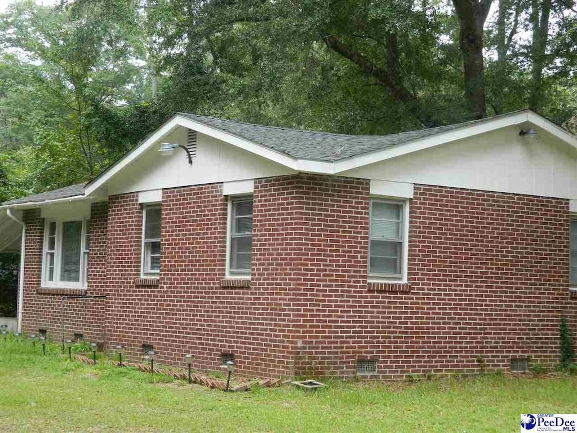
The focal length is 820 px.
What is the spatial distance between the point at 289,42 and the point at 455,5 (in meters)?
5.99

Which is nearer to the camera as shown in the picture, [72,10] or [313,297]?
[313,297]

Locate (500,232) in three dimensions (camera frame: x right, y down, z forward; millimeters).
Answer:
(3743, 284, 14469)

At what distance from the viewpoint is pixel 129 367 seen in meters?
14.5

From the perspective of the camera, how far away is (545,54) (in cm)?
2411

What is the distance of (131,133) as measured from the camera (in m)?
29.4

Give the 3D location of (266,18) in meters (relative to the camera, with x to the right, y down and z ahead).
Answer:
(-0.65, -5.77, 23.83)

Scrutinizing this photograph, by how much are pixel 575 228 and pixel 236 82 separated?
1267cm

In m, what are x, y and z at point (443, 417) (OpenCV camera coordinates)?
(1.90, 2.46, 10.03)

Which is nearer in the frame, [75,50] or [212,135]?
[212,135]

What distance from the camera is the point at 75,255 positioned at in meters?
19.6

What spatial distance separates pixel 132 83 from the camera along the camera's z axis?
182 ft

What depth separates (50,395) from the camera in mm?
11414

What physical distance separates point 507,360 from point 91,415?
770 cm

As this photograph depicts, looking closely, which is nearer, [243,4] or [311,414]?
[311,414]

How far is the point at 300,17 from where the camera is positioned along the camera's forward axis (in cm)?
2200

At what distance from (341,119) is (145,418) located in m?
18.1

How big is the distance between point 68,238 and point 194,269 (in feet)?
21.1

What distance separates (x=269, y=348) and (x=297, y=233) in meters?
1.87

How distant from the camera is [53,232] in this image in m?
20.3

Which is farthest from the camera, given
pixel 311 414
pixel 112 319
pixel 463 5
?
pixel 463 5

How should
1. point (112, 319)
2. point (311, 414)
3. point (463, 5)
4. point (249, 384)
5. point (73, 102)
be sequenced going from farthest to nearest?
point (73, 102), point (463, 5), point (112, 319), point (249, 384), point (311, 414)

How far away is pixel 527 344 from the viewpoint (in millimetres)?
14672
